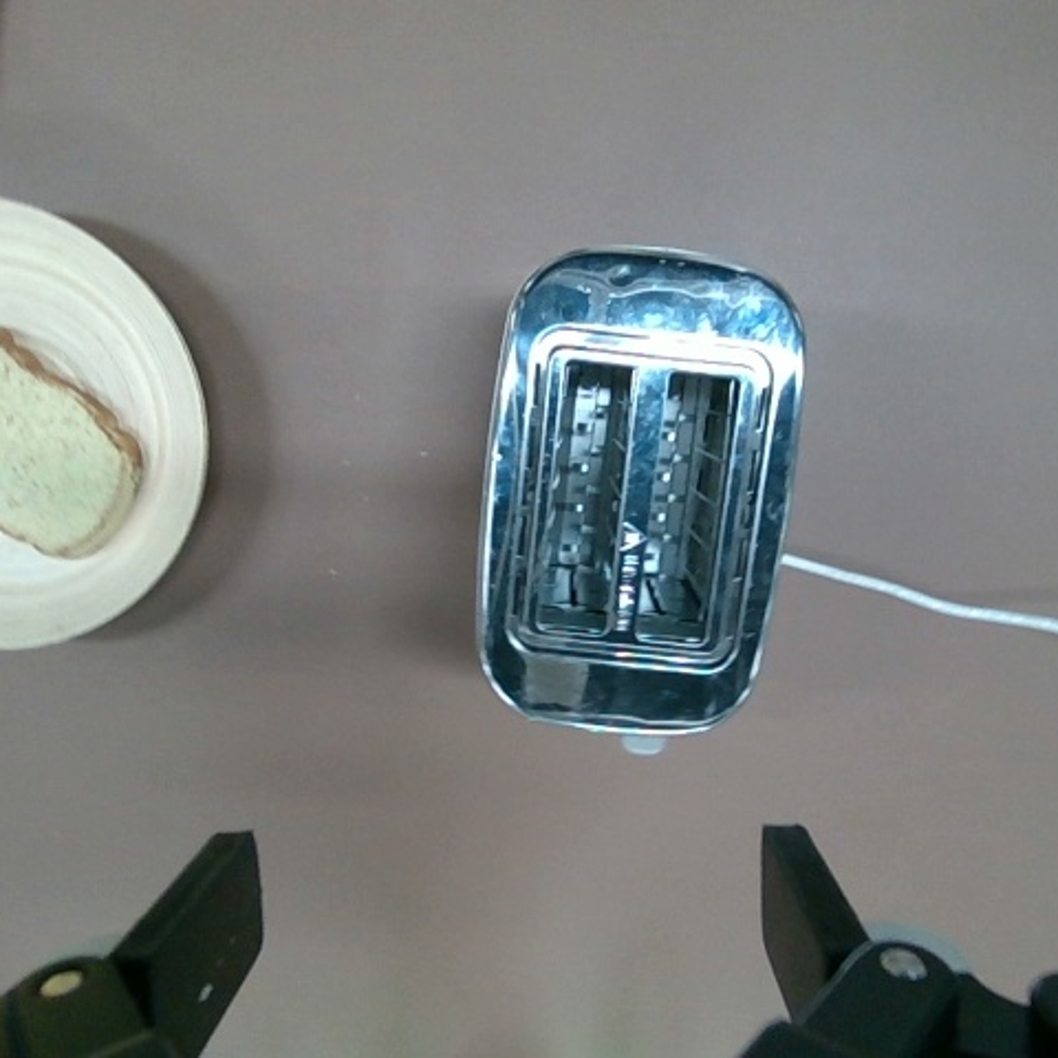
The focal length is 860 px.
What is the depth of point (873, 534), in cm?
61.6
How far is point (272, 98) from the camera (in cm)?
56.8
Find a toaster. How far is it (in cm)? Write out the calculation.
Pixel: (642, 519)
Opposite edges: (608, 730), (666, 249)
Size in the image = sqrt((666 - 608)^2 + (730 - 249)^2) = 484 px
Actual size ≈ 24.6 cm
Depth = focal length * actual size / size in the image = 860 * 24.6 / 484 = 43.7 cm
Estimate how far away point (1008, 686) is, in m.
0.635
